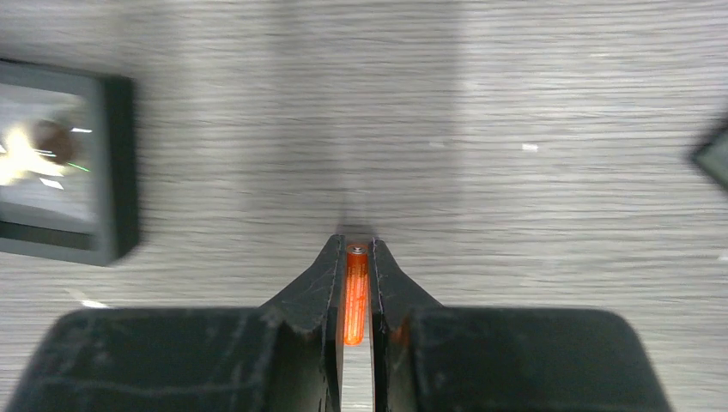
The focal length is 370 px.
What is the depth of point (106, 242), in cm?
13.5
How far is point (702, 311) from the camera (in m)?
0.155
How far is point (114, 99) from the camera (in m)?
0.128
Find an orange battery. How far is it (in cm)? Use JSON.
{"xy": [357, 261], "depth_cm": 12.5}
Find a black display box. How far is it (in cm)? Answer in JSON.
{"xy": [69, 199], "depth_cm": 13.9}
